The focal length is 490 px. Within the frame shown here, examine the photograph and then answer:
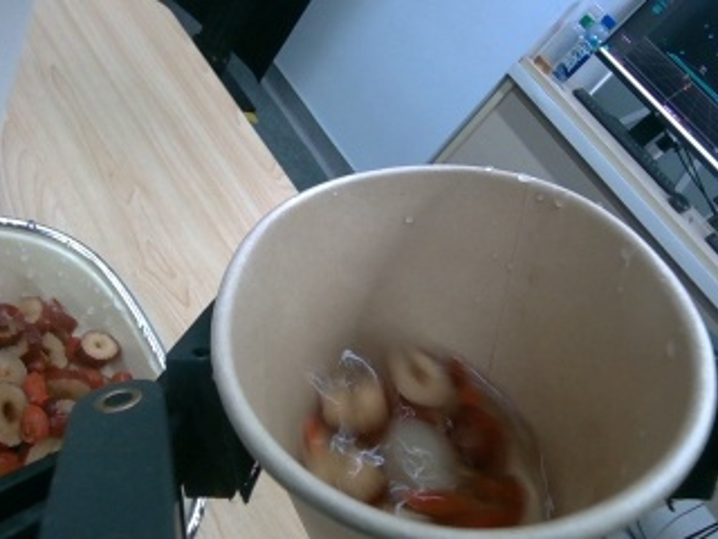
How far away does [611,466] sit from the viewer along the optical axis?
0.081 meters

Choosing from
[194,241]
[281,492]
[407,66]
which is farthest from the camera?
[407,66]

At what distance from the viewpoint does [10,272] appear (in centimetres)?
17.2

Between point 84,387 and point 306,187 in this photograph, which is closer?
point 84,387

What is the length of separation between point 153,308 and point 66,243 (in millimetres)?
162

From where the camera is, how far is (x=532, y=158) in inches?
54.60

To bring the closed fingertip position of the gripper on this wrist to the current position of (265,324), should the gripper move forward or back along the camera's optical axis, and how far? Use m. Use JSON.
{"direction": "back", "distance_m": 0.025}

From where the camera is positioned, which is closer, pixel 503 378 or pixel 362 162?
pixel 503 378

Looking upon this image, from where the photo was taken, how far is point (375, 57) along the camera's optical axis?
163.1 cm

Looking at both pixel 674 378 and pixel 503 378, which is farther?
pixel 503 378

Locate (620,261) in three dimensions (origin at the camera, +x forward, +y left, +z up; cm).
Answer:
(8.4, -4.7, 0.1)

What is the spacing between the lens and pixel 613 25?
140.1 centimetres

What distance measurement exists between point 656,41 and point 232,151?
158.0cm

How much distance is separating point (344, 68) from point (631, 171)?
1.006 m

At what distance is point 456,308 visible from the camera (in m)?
0.122

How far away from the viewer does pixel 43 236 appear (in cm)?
18.8

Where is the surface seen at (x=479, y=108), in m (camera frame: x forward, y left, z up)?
(1.448, -0.364, 0.484)

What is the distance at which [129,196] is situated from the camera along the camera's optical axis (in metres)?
0.393

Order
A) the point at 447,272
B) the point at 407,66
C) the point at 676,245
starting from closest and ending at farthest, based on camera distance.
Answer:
the point at 447,272
the point at 676,245
the point at 407,66

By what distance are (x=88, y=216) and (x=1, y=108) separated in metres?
0.083

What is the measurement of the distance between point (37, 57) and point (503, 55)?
124.0 cm

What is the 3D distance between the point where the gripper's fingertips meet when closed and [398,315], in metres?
0.014

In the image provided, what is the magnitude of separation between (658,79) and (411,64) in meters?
0.796

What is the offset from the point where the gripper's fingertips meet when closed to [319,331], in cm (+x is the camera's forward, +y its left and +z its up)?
(-0.4, 2.4, -0.5)

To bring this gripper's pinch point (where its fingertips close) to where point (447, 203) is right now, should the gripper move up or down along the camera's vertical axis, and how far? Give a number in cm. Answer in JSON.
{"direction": "up", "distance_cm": 2.3}

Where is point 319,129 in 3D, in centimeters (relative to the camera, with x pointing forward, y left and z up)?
(181.4, 14.2, 51.9)

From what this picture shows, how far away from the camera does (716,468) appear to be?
70mm
